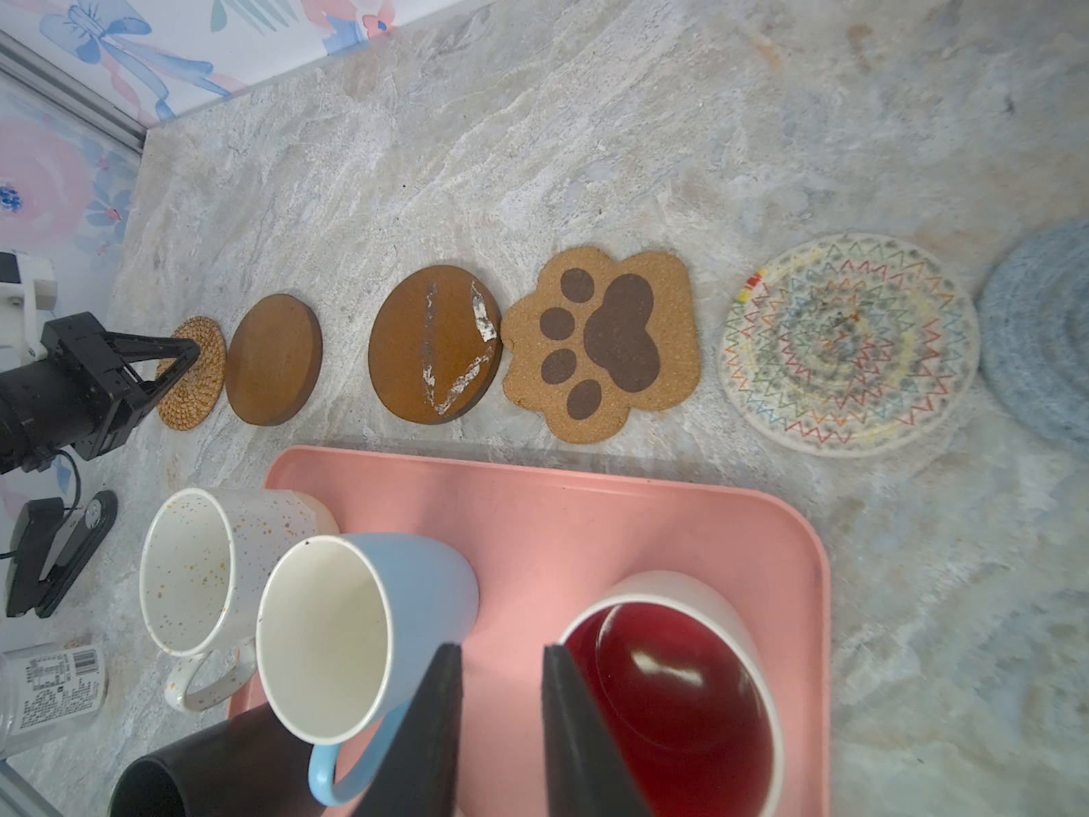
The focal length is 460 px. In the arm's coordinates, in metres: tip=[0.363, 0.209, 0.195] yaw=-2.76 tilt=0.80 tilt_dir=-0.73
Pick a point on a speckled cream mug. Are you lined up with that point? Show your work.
Speckled cream mug: at (229, 520)
Spot straight below the gripper: (612, 603)
Error right in the image ~ -0.215 m
Error up in the image ~ 0.030 m
Image right, in the arm's axes = (cos(yaw), sin(yaw)) = (cos(-2.76), sin(-2.76)) = (-0.928, -0.372)
Image up, in the arm's axes = (-sin(yaw), cos(yaw)) = (0.372, -0.928)
Move = error right * image right + error up * image up = -0.215 * (-0.928, -0.372) + 0.030 * (0.372, -0.928) = (0.211, 0.052) m
Goal = tip + move = (0.363, 0.209) + (0.211, 0.052) = (0.574, 0.261) m
Length of the move = sqrt(0.211**2 + 0.052**2) = 0.217 m
Lined up (within 0.02 m)? 0.217 >= 0.02, so no
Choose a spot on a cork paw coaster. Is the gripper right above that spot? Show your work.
Cork paw coaster: at (601, 342)
Spot straight below the gripper: (612, 603)
Error right in the image ~ -0.017 m
Error up in the image ~ 0.132 m
Image right, in the arm's axes = (cos(yaw), sin(yaw)) = (cos(-2.76), sin(-2.76)) = (-0.928, -0.372)
Image up, in the arm's axes = (-sin(yaw), cos(yaw)) = (0.372, -0.928)
Move = error right * image right + error up * image up = -0.017 * (-0.928, -0.372) + 0.132 * (0.372, -0.928) = (0.065, -0.116) m
Goal = tip + move = (0.363, 0.209) + (0.065, -0.116) = (0.428, 0.093) m
Length of the move = sqrt(0.065**2 + (-0.116)**2) = 0.133 m
Lined up (within 0.02 m)? 0.133 >= 0.02, so no
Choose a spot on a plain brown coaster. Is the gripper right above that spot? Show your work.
Plain brown coaster: at (274, 355)
Spot straight below the gripper: (612, 603)
Error right in the image ~ -0.308 m
Error up in the image ~ 0.164 m
Image right, in the arm's axes = (cos(yaw), sin(yaw)) = (cos(-2.76), sin(-2.76)) = (-0.928, -0.372)
Image up, in the arm's axes = (-sin(yaw), cos(yaw)) = (0.372, -0.928)
Move = error right * image right + error up * image up = -0.308 * (-0.928, -0.372) + 0.164 * (0.372, -0.928) = (0.347, -0.038) m
Goal = tip + move = (0.363, 0.209) + (0.347, -0.038) = (0.710, 0.171) m
Length of the move = sqrt(0.347**2 + (-0.038)**2) = 0.349 m
Lined up (within 0.02 m)? 0.349 >= 0.02, so no
